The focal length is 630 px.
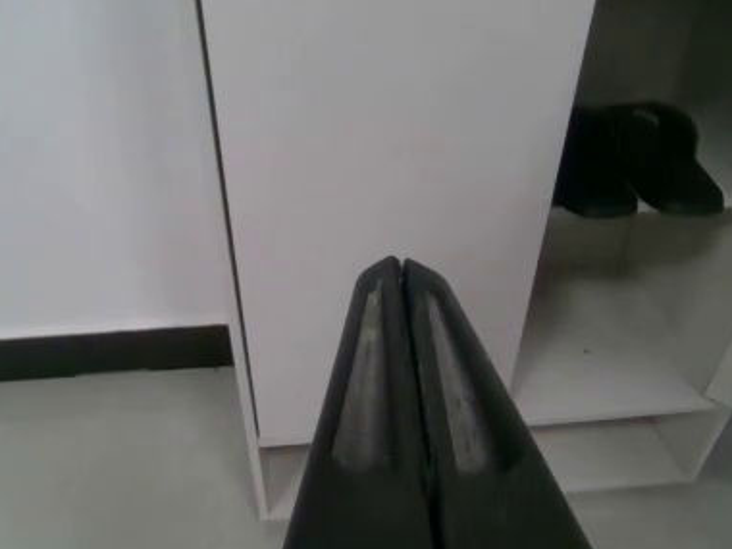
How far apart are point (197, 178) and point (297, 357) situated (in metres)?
0.25

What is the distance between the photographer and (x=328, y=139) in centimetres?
40.6

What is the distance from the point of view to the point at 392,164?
42.2 centimetres

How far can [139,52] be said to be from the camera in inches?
22.81

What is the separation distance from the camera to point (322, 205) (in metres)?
0.43

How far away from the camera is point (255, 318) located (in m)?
0.48

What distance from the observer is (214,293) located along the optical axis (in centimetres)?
74.7

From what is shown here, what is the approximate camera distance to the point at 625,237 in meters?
0.78

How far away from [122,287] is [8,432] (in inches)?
8.43

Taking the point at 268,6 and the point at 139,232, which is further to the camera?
the point at 139,232

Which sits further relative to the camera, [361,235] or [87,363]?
[87,363]

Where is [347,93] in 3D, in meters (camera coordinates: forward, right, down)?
(0.390, -0.012, -0.111)

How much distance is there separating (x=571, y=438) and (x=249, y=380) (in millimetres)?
388

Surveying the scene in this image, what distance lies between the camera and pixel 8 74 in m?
0.57

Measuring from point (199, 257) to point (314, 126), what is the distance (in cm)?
36.3

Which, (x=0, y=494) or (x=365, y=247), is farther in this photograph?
(x=0, y=494)

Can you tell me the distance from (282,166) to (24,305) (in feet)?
1.57

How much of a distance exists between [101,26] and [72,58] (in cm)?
4.2

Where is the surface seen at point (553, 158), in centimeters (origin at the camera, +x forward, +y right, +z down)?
(43.7, 12.8, -7.9)

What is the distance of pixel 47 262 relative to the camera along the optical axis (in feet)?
2.28

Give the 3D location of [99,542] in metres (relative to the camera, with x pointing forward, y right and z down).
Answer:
(0.604, -0.266, 0.267)
